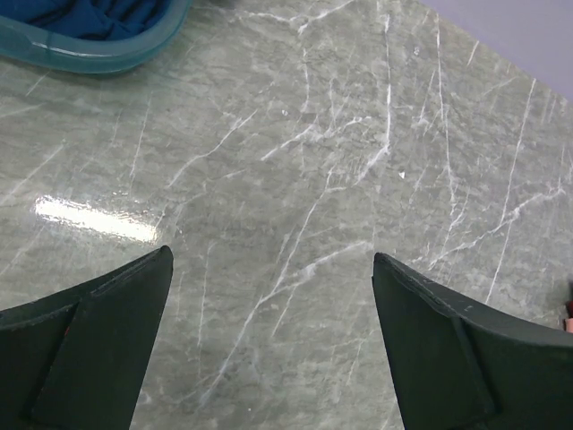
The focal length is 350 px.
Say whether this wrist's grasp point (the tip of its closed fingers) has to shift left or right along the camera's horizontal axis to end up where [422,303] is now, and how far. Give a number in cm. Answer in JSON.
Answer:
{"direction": "right", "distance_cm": 4.4}

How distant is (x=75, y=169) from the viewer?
0.999ft

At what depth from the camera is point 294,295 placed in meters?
0.370

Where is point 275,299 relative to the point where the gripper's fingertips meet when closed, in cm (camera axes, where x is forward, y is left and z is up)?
(21.2, 0.4, -6.7)

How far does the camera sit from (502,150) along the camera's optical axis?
0.558m

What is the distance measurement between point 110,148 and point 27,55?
0.095 metres

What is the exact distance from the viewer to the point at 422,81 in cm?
50.4

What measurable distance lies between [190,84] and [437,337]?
347mm

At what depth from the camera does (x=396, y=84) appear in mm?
481

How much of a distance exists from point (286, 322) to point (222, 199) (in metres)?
0.143

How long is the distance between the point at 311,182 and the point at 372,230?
97 mm

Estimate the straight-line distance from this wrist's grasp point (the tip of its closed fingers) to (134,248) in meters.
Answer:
0.210

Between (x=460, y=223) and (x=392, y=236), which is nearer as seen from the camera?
(x=392, y=236)

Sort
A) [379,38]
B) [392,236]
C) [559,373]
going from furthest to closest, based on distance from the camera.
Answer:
1. [379,38]
2. [392,236]
3. [559,373]

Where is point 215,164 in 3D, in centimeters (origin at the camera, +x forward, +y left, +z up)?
(35.7, 7.1, 5.4)

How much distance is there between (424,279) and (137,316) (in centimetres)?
9.4

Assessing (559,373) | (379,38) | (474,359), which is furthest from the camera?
(379,38)

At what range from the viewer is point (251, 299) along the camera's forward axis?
13.81 inches

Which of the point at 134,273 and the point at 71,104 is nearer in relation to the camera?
the point at 134,273

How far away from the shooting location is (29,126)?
0.295 meters

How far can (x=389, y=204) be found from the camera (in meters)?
0.443

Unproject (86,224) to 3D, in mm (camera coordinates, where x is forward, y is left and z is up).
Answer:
(301, 172, -6)

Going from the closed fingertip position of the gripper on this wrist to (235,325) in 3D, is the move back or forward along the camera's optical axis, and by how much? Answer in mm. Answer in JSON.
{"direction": "forward", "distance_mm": 191}

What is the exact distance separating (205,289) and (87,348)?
0.823 feet

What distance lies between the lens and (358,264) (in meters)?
0.409

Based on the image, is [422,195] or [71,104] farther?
[422,195]

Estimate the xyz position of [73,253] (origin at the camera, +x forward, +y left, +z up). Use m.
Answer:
(0.294, 0.179, -0.031)
